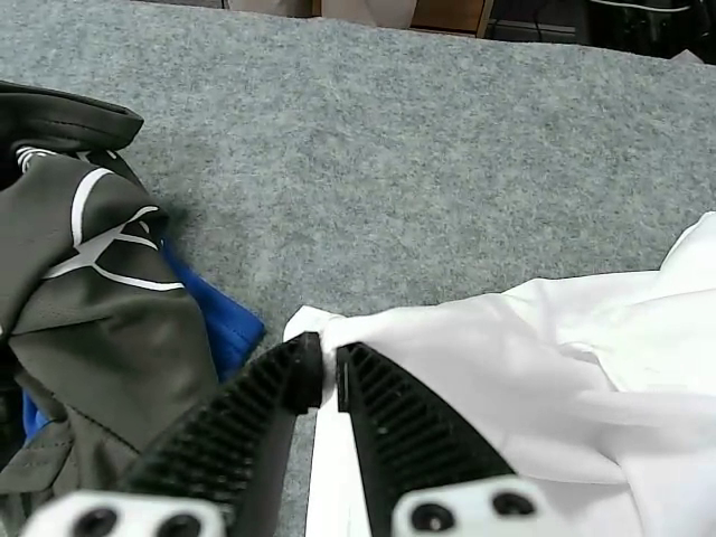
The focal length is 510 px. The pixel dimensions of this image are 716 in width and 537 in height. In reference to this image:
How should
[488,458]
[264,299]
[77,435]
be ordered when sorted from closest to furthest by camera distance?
1. [488,458]
2. [77,435]
3. [264,299]

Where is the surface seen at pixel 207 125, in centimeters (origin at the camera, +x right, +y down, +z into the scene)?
(-8.7, -8.8, 32.6)

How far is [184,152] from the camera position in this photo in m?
0.319

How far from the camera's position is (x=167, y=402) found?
0.216 m

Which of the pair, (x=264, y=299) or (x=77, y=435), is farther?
(x=264, y=299)

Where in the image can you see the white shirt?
(538, 359)

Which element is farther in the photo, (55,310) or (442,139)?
(442,139)

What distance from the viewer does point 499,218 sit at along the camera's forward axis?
0.917 ft

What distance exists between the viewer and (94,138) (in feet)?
0.858

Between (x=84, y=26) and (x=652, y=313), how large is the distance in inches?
16.16

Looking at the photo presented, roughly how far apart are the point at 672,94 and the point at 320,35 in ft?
0.737

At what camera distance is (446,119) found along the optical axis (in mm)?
312

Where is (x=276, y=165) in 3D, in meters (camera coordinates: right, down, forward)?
(-0.040, -0.060, 0.309)

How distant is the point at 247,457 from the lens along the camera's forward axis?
3.49 inches

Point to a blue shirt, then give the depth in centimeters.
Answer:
[214, 313], 26.0 centimeters

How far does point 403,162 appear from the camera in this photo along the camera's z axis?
0.301m

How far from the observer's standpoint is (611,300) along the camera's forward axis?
9.46 inches

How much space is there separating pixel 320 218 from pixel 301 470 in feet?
0.440

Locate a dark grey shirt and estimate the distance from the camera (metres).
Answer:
(78, 257), 0.219 metres

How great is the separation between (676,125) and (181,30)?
32.7 centimetres
